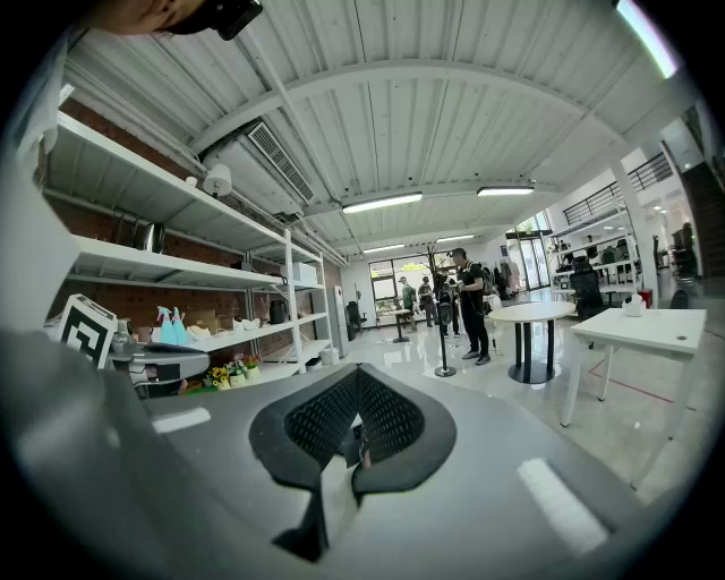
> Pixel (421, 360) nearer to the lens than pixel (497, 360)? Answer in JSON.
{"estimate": false}
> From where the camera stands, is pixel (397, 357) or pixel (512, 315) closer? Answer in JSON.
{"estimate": "pixel (512, 315)"}
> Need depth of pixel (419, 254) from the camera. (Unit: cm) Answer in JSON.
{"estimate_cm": 497}
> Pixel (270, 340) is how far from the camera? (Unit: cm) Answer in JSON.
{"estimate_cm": 198}
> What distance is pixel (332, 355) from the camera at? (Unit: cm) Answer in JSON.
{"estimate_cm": 242}
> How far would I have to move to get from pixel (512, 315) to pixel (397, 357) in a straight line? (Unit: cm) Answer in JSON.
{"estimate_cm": 198}
